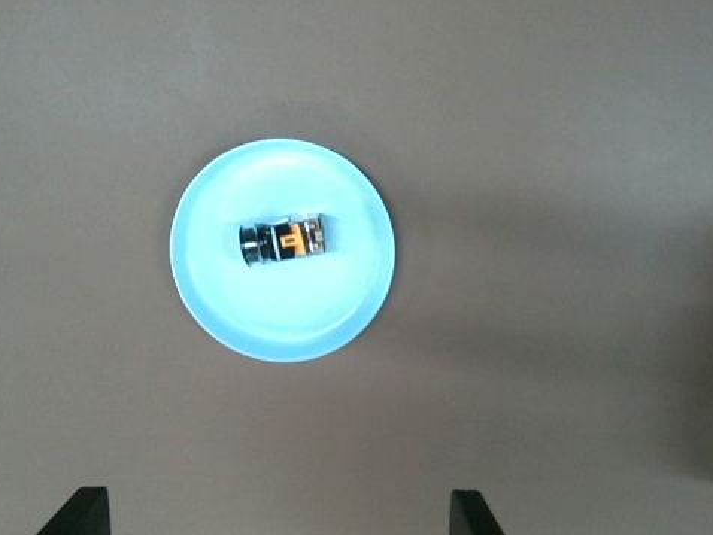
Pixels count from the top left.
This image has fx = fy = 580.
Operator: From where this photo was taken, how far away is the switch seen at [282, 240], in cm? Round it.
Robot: ~46 centimetres.
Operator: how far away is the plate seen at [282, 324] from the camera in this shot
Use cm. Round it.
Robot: ~50 centimetres.
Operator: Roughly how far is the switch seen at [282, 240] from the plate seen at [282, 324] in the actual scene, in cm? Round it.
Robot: ~8 centimetres.
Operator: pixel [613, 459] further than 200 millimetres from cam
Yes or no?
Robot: Yes.
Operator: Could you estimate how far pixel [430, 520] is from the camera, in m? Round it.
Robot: ~0.55 metres.
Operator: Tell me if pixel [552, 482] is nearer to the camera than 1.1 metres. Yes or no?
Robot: Yes.
